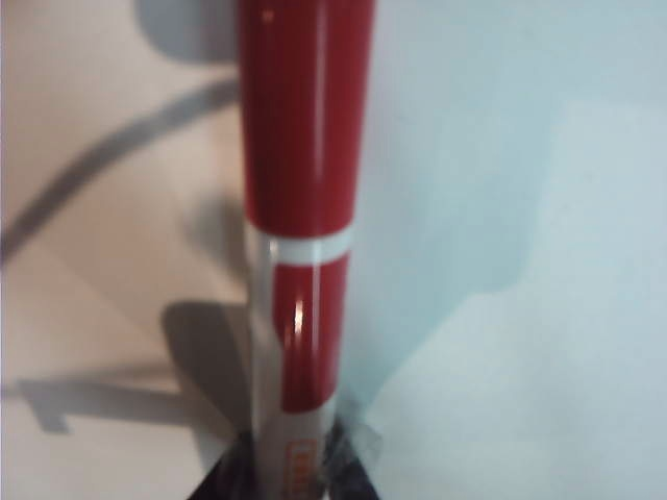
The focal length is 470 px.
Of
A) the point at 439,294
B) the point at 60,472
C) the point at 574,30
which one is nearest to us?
the point at 574,30

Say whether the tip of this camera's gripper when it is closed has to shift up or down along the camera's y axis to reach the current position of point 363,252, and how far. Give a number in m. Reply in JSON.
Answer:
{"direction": "up", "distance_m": 0.036}

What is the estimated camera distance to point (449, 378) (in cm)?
9.8

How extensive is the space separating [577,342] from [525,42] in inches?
2.19

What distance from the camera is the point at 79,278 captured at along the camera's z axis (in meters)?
0.09

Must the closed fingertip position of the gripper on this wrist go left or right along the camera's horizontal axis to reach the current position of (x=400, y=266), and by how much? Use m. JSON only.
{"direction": "right", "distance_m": 0.020}

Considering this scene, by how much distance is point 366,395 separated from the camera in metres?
0.10

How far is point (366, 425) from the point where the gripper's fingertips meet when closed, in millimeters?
20

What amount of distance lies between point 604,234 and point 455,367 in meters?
0.04

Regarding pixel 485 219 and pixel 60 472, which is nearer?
pixel 485 219

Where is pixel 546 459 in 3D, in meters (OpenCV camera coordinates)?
(0.047, 0.048, 0.108)

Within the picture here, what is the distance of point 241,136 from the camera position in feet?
0.25

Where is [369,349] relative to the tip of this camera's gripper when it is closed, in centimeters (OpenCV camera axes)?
(1.5, -1.7, 0.0)

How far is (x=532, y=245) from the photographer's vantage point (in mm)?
80

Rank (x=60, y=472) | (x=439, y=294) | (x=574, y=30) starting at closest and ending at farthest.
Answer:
(x=574, y=30) < (x=439, y=294) < (x=60, y=472)

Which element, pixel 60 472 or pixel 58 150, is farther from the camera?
pixel 60 472

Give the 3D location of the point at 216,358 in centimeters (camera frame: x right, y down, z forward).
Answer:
(-2.6, 2.3, 10.0)

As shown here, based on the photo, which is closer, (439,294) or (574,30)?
(574,30)

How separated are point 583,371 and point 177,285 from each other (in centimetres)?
8.0

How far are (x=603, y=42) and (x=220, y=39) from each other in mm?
52

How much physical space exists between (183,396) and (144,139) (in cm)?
5.9

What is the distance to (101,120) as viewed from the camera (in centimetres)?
7.6

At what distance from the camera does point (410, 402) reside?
10.3 cm

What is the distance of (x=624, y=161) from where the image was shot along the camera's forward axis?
0.07 metres

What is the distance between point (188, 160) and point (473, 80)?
46 mm

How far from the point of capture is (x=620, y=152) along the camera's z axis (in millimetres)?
71

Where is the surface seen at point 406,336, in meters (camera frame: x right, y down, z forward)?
(0.013, 0.017, 0.094)
